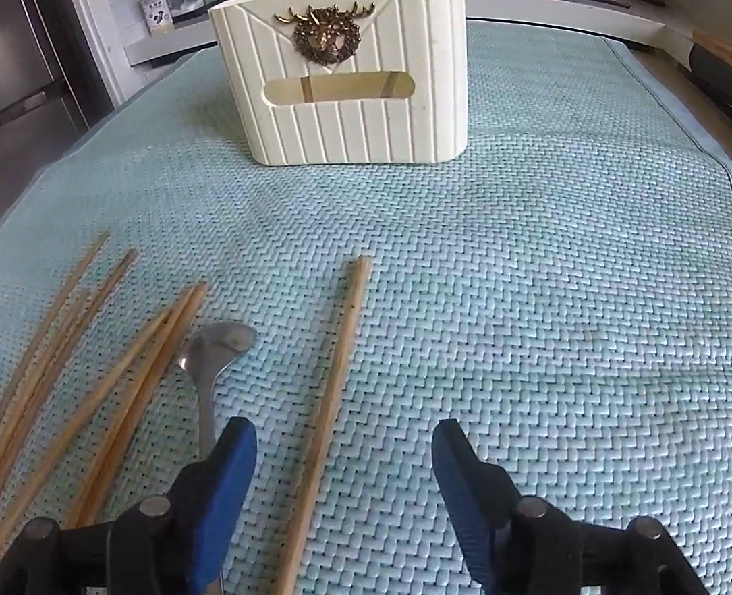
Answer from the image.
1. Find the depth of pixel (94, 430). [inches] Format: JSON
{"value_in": 6.2}
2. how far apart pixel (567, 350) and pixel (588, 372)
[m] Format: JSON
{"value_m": 0.014}
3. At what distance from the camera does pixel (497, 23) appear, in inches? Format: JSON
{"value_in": 20.6}
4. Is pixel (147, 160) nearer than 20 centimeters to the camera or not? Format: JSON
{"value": false}
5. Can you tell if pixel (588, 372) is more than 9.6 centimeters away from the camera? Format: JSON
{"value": true}
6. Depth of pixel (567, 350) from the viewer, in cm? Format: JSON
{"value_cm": 16.6}
